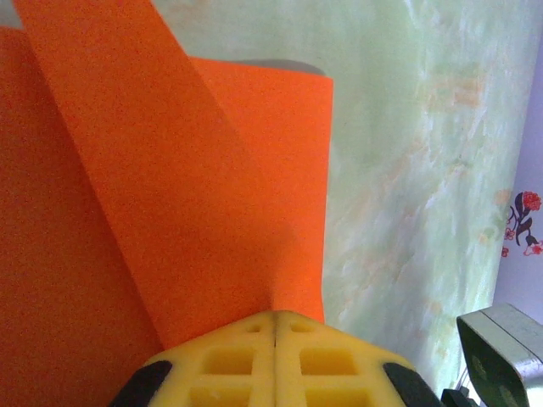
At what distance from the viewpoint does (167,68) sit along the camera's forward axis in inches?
2.37

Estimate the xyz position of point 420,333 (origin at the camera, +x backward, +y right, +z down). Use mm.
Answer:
(-231, 104, 91)

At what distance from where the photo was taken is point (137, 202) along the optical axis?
61mm

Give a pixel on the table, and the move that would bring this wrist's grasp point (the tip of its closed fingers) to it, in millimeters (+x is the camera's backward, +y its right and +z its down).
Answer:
(373, 186), offset (-42, 41, -36)

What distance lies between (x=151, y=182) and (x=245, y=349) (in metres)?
0.040

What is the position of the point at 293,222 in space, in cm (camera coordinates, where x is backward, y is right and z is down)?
(-9.6, 0.6, 0.6)

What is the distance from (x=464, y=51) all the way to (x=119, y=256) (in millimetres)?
226

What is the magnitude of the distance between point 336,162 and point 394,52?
0.185 ft

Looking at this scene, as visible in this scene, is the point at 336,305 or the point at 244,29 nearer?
the point at 244,29

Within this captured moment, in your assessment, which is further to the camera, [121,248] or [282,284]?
[282,284]

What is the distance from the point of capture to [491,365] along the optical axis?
13.6cm

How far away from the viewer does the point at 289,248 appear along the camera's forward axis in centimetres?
9.3

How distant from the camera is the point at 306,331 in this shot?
7.8 centimetres

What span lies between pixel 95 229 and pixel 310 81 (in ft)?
0.217

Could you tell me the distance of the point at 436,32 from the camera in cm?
16.2

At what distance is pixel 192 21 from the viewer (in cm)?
6.5

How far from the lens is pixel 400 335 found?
0.646 feet

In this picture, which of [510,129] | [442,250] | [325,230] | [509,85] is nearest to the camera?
[325,230]
